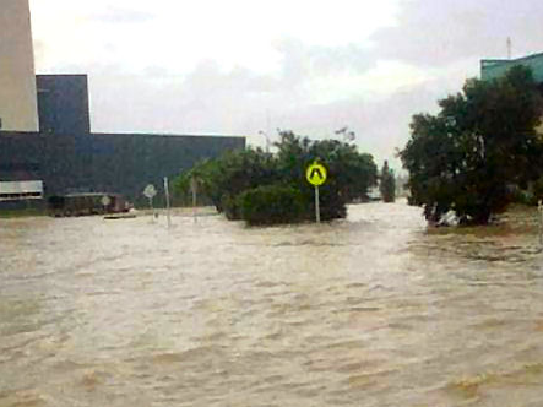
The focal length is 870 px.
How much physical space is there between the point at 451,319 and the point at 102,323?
4.00 meters

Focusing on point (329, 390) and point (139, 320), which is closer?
point (329, 390)

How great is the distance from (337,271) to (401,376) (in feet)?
26.0

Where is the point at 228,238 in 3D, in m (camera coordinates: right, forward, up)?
(-1.31, 26.96, -1.08)

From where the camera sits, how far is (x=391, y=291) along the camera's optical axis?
11.5m

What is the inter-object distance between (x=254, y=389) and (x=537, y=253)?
35.9ft

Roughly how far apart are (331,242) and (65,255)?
6.80 meters

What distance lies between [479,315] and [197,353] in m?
3.06

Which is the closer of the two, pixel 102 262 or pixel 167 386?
pixel 167 386

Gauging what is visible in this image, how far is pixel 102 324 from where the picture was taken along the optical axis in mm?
10054

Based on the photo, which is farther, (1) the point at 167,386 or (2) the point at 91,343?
(2) the point at 91,343

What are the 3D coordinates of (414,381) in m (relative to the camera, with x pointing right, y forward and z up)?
(1.06, 6.35, -1.32)

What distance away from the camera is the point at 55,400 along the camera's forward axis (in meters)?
6.51

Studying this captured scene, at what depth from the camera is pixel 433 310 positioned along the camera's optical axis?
957 cm

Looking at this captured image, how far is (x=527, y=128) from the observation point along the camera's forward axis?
2782cm

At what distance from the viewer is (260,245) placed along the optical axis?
22.4 metres

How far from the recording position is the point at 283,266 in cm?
1599

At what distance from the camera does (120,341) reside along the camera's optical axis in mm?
8842

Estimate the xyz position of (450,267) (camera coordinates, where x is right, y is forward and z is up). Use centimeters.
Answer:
(294, 1408, -106)

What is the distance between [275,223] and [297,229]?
5.88m

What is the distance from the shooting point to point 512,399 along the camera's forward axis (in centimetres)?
572

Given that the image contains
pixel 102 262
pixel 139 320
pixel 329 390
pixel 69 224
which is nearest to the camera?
pixel 329 390

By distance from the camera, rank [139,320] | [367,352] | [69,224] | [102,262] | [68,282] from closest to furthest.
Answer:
[367,352] < [139,320] < [68,282] < [102,262] < [69,224]
